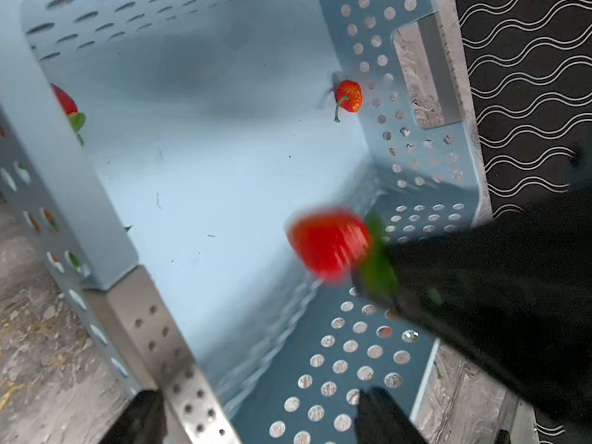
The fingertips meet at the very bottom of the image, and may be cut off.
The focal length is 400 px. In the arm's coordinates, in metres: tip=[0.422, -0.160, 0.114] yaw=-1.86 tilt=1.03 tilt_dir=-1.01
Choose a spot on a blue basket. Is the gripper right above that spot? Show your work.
Blue basket: at (197, 38)
Going straight down, the gripper lands at: (219, 401)
Offset right in the picture ≈ 0.045 m (as if seen from straight overhead; perspective puts the point's pixel left of the landing spot)
Offset up in the picture ≈ 0.155 m
Picture right, in the arm's axes = (cos(yaw), sin(yaw)) = (cos(-1.86), sin(-1.86)) = (-0.285, -0.958)
Picture up, in the arm's axes = (-sin(yaw), cos(yaw)) = (0.958, -0.285)
Move = offset right × picture right + offset up × picture up = 0.045 × (-0.285, -0.958) + 0.155 × (0.958, -0.285) = (0.136, -0.087) m
Goal = tip + move = (0.422, -0.160) + (0.136, -0.087) = (0.558, -0.247) m
Length of the move = √(0.136² + (-0.087)²) = 0.161 m
Lined up (within 0.02 m)? 0.161 ≥ 0.02, so no
